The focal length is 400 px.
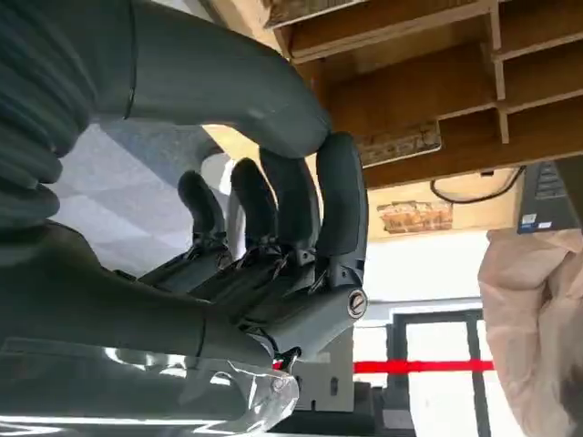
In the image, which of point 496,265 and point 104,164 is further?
point 104,164

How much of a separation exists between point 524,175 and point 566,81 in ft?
0.89

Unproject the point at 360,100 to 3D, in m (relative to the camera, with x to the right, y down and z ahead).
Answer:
(0.042, -0.072, 0.239)

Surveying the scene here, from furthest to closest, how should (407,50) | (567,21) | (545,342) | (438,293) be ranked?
(438,293) → (545,342) → (407,50) → (567,21)

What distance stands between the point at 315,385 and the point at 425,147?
0.96m

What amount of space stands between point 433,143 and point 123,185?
2.12m

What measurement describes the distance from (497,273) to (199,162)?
1.42 metres

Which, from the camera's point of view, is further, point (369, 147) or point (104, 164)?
point (104, 164)

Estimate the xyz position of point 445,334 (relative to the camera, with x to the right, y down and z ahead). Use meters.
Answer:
(1.341, 1.009, 3.295)

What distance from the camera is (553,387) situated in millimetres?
651

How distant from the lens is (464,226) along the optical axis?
0.56m

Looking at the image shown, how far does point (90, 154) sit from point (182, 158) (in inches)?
16.80

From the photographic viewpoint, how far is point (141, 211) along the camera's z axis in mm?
2324

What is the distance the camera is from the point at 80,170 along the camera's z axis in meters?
2.01

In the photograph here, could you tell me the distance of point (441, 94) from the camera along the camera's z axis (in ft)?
0.69

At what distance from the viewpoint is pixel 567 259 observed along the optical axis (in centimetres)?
68.3

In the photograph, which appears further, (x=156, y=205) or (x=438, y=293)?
(x=438, y=293)

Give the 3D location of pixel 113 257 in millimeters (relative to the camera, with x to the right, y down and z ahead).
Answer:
(-1292, 285, 2999)

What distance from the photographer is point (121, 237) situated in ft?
8.78

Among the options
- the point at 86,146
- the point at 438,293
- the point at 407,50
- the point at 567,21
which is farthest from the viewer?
the point at 438,293

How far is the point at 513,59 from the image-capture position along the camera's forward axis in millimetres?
201

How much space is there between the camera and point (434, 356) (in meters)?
3.25

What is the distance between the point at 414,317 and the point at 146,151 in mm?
2637
